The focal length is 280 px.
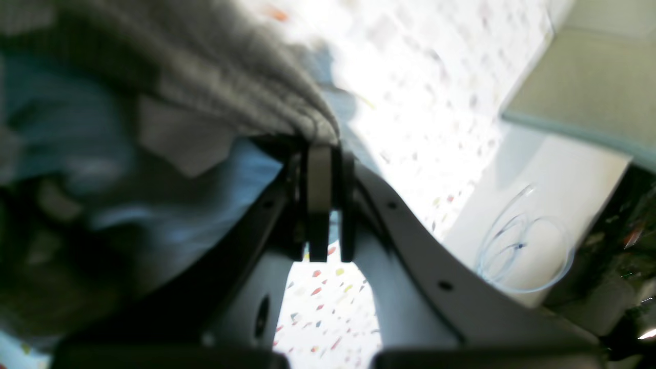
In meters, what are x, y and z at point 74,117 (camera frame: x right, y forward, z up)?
(-0.101, 0.111, 0.027)

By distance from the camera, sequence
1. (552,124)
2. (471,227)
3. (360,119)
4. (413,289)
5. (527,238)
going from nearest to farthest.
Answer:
(413,289) < (360,119) < (552,124) < (471,227) < (527,238)

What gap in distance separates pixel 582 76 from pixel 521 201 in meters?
0.264

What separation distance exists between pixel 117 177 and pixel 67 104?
34mm

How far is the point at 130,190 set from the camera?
130 mm

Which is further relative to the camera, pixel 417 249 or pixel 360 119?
pixel 360 119

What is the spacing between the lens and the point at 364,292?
0.317m

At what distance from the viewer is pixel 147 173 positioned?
0.130 m

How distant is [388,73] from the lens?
201mm

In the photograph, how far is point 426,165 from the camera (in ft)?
0.911

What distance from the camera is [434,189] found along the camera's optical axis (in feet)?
1.002

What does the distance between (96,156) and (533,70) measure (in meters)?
0.399

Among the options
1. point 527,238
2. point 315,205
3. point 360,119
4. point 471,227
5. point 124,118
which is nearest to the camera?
point 315,205

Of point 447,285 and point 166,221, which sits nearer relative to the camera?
point 447,285

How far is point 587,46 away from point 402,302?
37.8cm

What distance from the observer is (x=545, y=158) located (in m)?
0.465

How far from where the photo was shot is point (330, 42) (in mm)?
167

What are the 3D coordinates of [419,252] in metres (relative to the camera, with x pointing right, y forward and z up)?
(0.022, 0.066, -0.016)

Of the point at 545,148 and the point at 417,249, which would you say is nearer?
the point at 417,249

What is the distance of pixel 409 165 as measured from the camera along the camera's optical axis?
263mm

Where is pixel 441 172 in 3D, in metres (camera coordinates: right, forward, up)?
(0.121, 0.299, 0.013)

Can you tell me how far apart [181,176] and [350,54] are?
12.3cm

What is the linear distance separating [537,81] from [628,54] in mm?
75
